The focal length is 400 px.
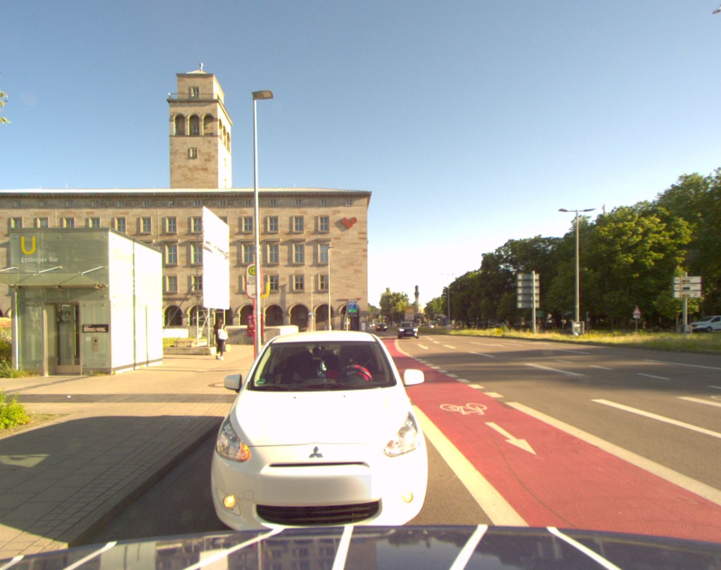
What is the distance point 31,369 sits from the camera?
1081cm

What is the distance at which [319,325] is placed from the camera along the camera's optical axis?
59.1 m

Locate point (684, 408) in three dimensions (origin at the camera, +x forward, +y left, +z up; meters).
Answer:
(6.96, -5.72, -2.20)

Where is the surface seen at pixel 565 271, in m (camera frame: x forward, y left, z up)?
(58.37, -29.38, 1.70)

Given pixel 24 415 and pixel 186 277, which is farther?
pixel 186 277

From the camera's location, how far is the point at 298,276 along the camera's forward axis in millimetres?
61923

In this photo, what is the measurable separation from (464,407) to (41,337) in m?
11.7

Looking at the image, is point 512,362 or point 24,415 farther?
point 512,362

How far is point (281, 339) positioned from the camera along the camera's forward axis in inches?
1090

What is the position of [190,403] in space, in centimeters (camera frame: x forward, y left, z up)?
(768, 346, -239)

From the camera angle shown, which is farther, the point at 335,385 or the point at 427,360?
the point at 427,360

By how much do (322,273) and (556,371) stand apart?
45.9 metres

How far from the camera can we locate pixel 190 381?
10.7m

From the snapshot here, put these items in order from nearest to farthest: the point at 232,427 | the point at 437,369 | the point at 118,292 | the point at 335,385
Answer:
the point at 232,427
the point at 335,385
the point at 118,292
the point at 437,369

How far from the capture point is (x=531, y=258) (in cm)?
7719

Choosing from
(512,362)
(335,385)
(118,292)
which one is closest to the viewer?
(335,385)

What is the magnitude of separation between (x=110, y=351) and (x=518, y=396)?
10901mm

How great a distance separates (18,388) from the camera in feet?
30.7

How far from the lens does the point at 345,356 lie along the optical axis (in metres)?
3.98

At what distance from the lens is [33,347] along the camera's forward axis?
35.6 ft

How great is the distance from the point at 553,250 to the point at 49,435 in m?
79.2

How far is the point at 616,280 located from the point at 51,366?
223 feet

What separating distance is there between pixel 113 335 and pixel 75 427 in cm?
601
